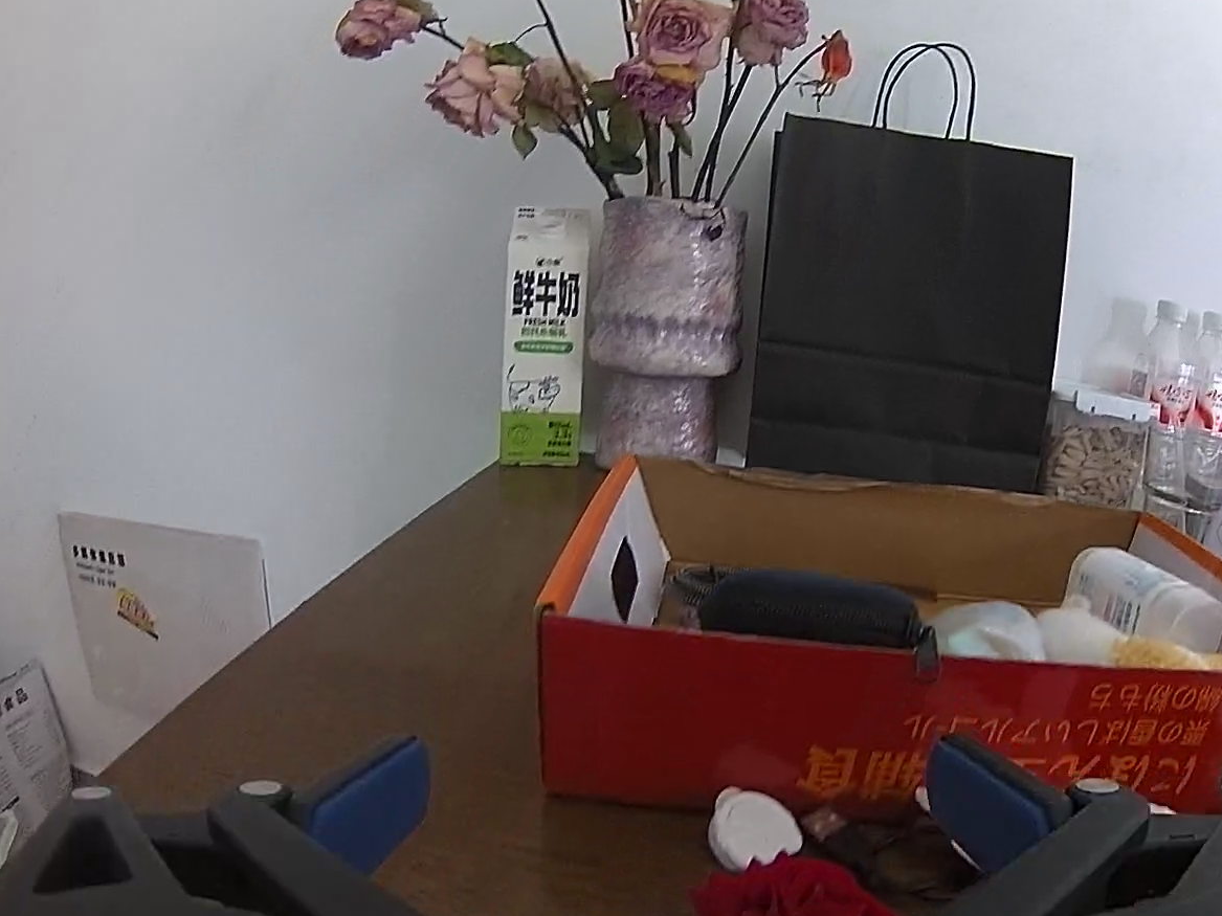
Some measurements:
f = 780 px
Q1. Which is at a greater distance from the camera, the dark pouch or the red fabric rose?
A1. The dark pouch

Q2. The dark pouch: how long?
A2. 66 millimeters

Q3. Width of the dark pouch please.
A3. 21 millimeters

